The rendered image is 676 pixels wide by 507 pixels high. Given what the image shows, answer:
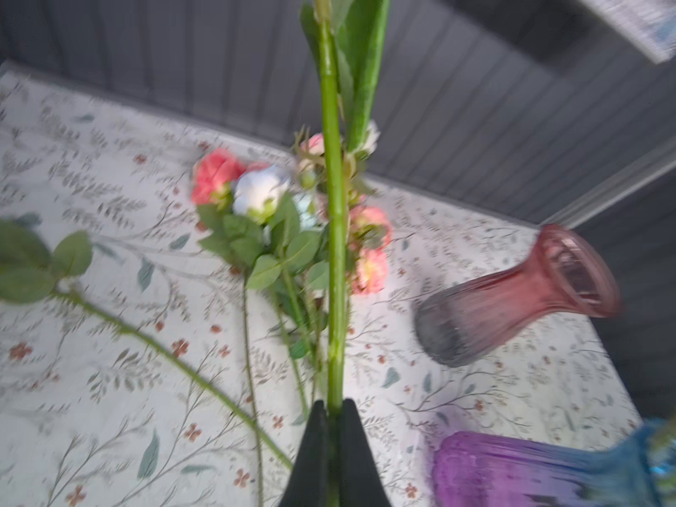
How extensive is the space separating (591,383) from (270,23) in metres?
0.80

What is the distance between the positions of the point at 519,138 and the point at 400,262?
353 mm

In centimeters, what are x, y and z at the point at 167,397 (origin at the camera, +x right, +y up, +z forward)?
(-16.9, -13.3, 27.6)

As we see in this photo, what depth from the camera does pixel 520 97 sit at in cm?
51.0

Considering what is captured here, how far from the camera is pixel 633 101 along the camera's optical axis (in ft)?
1.74

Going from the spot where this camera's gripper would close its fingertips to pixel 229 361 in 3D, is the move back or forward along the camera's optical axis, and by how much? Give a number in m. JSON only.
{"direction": "forward", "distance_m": 0.221}

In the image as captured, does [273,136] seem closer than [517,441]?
No

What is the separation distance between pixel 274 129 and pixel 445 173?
38.0cm

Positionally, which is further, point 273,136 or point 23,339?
point 273,136

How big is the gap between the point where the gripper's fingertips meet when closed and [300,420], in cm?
25.7

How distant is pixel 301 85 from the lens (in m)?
0.47

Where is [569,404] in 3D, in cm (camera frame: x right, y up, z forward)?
(40.2, -24.5, 50.2)

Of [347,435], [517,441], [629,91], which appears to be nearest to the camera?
[347,435]

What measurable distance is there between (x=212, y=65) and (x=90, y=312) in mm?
364

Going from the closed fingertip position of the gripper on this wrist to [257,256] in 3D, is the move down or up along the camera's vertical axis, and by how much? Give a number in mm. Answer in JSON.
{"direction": "up", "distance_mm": 48}

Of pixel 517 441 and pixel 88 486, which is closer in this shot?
pixel 88 486

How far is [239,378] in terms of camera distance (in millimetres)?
311

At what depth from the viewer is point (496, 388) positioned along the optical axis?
454 millimetres

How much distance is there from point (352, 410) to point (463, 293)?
1.095 ft

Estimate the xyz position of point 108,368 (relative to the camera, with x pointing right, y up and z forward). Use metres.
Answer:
(-0.222, -0.104, 0.269)

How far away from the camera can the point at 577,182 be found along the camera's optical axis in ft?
2.29

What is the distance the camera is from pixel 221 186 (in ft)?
1.23

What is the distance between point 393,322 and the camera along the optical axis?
0.43m

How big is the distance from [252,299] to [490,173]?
0.59 m

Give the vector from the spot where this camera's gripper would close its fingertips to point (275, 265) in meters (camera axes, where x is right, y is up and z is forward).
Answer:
(-0.072, 0.037, 0.246)

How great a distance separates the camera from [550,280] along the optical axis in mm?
278

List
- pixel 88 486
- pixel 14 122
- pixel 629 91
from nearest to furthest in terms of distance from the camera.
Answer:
1. pixel 88 486
2. pixel 14 122
3. pixel 629 91
